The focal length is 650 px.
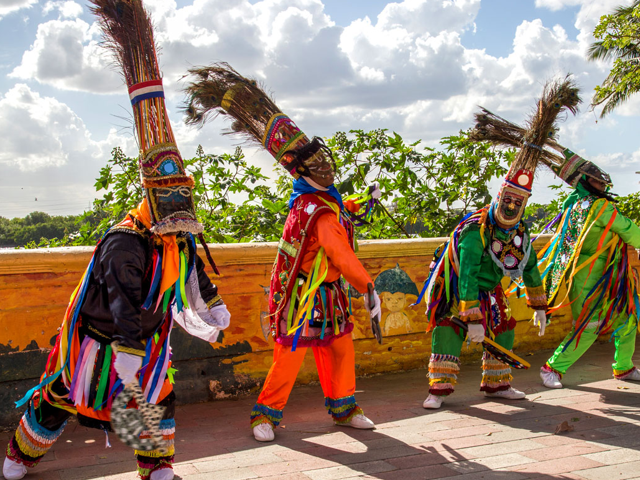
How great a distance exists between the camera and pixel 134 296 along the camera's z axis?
3122 mm

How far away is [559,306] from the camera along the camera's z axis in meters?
5.45

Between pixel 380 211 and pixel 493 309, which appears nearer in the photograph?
pixel 493 309

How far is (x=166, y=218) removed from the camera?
328 centimetres

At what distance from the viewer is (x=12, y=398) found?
4549 mm

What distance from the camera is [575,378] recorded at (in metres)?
5.80

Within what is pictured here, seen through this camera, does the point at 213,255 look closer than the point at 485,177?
Yes

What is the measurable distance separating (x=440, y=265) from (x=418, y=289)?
1249 mm

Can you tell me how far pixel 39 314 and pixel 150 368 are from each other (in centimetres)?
173

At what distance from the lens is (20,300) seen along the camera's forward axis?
458 cm

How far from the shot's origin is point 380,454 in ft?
12.5

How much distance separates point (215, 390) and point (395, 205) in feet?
11.2

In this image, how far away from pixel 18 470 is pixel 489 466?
8.23 ft

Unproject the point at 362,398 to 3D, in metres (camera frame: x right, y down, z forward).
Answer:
(0.34, 1.27, 5.22)

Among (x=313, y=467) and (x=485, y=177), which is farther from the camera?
(x=485, y=177)

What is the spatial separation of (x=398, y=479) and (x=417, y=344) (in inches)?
115

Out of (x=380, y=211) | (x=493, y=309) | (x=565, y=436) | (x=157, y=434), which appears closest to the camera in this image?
(x=157, y=434)

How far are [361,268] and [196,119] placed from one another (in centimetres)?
143

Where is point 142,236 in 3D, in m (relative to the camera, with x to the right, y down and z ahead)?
(-0.89, -0.02, 3.31)

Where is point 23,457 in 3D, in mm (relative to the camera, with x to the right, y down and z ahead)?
(-1544, 1138, 3458)

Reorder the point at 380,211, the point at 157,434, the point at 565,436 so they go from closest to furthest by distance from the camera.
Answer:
the point at 157,434, the point at 565,436, the point at 380,211

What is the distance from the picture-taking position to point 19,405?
11.2 ft

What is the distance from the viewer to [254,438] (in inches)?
165
